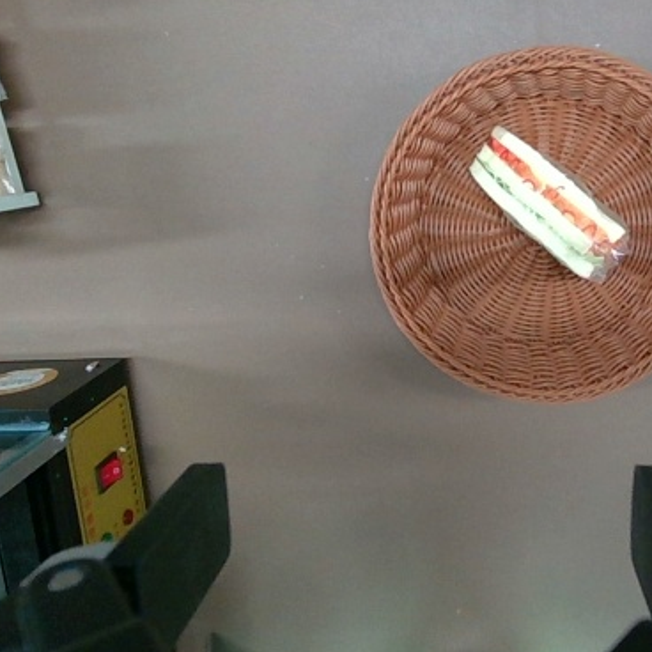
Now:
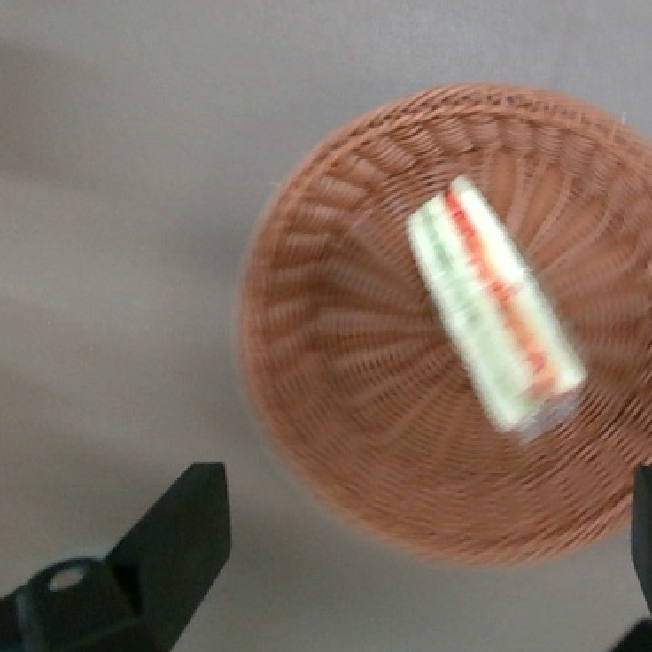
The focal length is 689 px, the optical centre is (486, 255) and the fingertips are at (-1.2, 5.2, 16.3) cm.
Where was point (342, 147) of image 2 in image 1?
[410, 134]
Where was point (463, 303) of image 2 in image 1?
[529, 209]
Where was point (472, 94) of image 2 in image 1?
[486, 67]
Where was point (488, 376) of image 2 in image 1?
[562, 249]
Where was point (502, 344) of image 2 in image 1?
[564, 225]
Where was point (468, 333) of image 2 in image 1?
[539, 227]
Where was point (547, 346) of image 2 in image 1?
[595, 216]
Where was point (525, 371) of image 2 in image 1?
[585, 236]
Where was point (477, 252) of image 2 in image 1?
[527, 172]
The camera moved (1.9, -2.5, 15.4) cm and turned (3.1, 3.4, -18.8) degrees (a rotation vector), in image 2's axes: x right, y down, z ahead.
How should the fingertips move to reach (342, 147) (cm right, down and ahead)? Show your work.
Match in image 1: (410, 134)
Lens distortion: small
With the camera's turn undone = (410, 134) rotated by (-3.1, -3.4, 18.8) degrees = (407, 146)
Disparity in x = 407 - 342 = 65 px
Pixels from centre = 407 - 486 = -79 px
Depth = (focal length * move right - pixels from centre * move ahead) / disparity = (689 * 1.9 - (-79) * 15.4) / 65 = (1309.1 - (-1216.6)) / 65 = 2525.7 / 65 = 38.9 cm
Right of the camera = (x - centre x) * depth / focal length = (342 - 486) * 38.9 / 689 = -8.1 cm
Down from the camera = (y - centre y) * depth / focal length = (147 - 255) * 38.9 / 689 = -6.1 cm
From the fingertips = (right, down, depth) - fingertips = (-8.1, -6.1, 38.9) - (-1.2, 5.2, 16.3) = (-6.9, -11.3, 22.6) cm
Would the fingertips close on that exact spot? no
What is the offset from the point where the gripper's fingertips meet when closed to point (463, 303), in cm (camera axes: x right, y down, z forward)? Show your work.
Match in image 1: (529, 209)
Lens distortion: small
With the camera's turn undone = (529, 209) rotated by (-3.1, -3.4, 18.8) degrees = (495, 255)
Disparity in y = 255 - 303 = -48 px
Pixels from centre = 255 - 255 = 0 px
Depth = (focal length * move down - pixels from centre * move ahead) / disparity = (689 * (-2.5) - 0 * 15.4) / (-48) = (-1722.5 - 0) / (-48) = -1722.5 / (-48) = 35.9 cm
Right of the camera = (x - centre x) * depth / focal length = (463 - 486) * 35.9 / 689 = -1.2 cm
Down from the camera = (y - centre y) * depth / focal length = (303 - 255) * 35.9 / 689 = 2.5 cm
From the fingertips = (right, down, depth) - fingertips = (-1.2, 2.5, 35.9) - (-1.2, 5.2, 16.3) = (0.0, -2.7, 19.6) cm
Would the fingertips close on that exact spot? no
